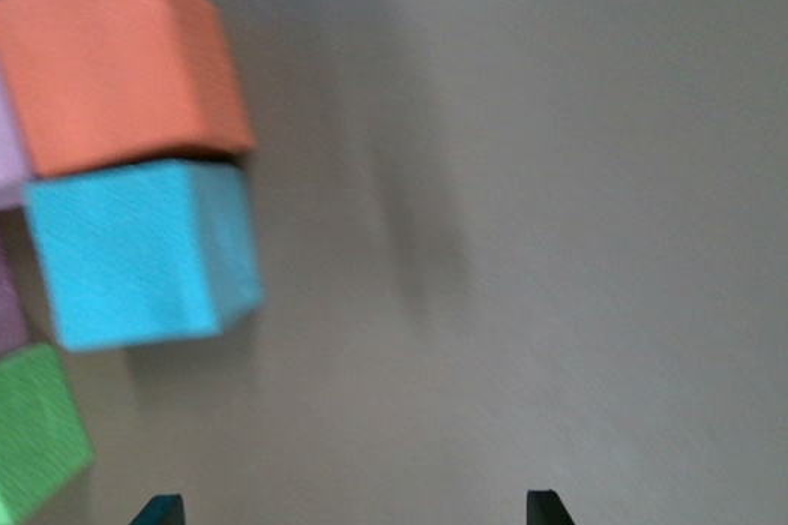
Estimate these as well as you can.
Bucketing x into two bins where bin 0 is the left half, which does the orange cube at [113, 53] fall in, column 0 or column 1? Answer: column 0
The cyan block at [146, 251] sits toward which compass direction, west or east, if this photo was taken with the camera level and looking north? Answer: west
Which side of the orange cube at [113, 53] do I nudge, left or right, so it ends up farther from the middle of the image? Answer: right
